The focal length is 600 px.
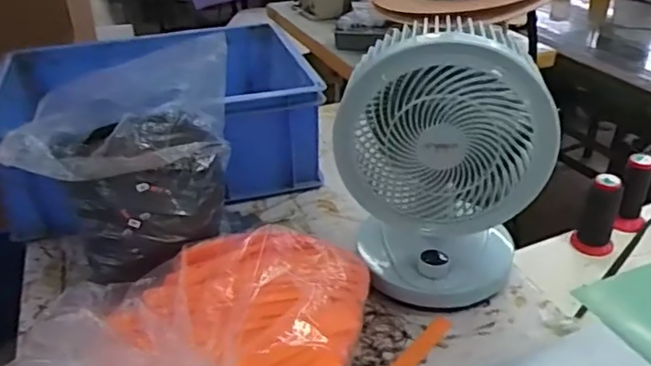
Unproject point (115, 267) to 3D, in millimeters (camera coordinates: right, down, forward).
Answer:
(-271, 109, 782)

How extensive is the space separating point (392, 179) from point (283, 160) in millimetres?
354

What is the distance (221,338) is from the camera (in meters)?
0.578

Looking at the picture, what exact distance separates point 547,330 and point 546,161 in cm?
20.9

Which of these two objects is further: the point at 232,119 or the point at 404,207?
the point at 232,119

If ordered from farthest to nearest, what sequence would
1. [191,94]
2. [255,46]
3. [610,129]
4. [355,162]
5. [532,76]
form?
[610,129] → [255,46] → [191,94] → [355,162] → [532,76]

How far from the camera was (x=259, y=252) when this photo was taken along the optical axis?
69.3cm

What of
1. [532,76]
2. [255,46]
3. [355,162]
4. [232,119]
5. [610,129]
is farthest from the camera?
[610,129]

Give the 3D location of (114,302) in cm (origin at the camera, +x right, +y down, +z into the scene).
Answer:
(-23.3, 13.3, 67.1)

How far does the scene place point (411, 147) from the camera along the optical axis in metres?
0.636

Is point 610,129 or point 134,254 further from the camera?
point 610,129

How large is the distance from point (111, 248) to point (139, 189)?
10.4 centimetres

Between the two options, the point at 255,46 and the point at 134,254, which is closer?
the point at 134,254

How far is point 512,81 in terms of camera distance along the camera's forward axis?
0.587 meters

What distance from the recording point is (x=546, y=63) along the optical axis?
1505 mm

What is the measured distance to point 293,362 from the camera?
1.881 feet

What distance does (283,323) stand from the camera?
62.1cm

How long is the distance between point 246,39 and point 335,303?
2.045 ft

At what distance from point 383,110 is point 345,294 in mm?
207

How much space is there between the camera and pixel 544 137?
599 mm

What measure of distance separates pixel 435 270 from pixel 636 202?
445 mm

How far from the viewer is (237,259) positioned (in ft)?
2.222

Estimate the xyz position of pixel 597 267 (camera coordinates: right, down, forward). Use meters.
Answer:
(0.407, 0.127, 0.902)
